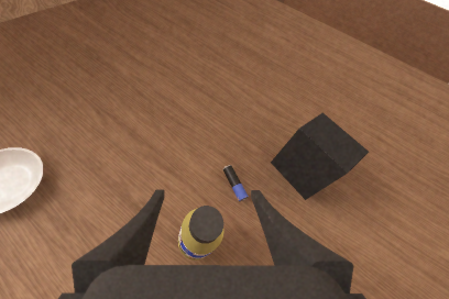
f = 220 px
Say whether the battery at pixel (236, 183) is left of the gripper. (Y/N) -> N
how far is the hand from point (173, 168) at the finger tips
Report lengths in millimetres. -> 169 mm
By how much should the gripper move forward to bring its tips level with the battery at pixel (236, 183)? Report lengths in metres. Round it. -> 0.14 m
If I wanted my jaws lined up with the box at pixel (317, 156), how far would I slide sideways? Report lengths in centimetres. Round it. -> right by 13 cm
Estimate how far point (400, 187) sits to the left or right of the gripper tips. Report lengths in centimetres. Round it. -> right by 31 cm
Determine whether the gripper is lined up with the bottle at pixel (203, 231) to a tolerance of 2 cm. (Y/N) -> N
